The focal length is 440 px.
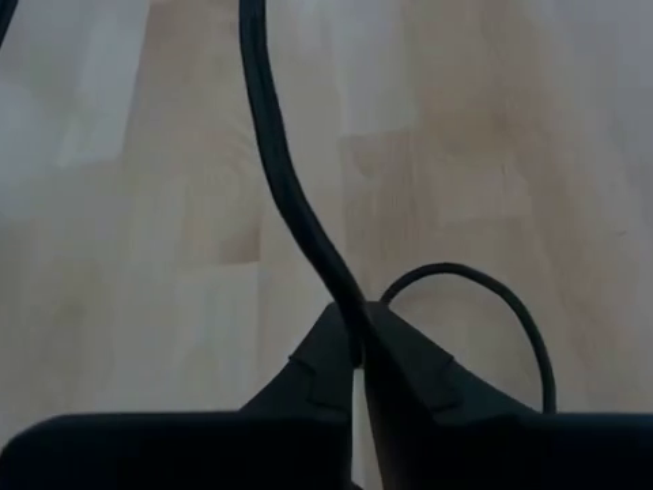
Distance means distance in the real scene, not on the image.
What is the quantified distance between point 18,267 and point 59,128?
0.307 ft

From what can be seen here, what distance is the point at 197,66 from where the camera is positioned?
274 mm

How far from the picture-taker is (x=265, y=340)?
0.630ft

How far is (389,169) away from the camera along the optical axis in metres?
0.22

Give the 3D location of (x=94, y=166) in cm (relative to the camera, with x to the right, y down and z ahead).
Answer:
(-13.4, -4.5, 25.1)

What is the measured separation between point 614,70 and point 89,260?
28.5 cm

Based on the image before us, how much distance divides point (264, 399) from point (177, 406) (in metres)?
0.14

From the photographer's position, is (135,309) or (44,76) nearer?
(135,309)

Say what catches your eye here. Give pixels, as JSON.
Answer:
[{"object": "cord", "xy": [344, 296]}]

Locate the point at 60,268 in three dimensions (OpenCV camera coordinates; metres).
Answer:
(-0.138, 0.012, 0.224)

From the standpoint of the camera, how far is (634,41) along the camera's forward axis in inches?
9.15

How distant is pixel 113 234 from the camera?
0.750ft

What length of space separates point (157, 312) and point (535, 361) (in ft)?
0.54

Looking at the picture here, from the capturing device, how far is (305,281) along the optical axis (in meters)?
0.20

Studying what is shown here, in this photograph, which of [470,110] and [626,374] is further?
[470,110]

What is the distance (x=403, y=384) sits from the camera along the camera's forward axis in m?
0.07

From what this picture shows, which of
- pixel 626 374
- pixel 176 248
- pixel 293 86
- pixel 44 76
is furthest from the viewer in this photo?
pixel 44 76

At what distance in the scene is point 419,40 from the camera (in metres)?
0.26
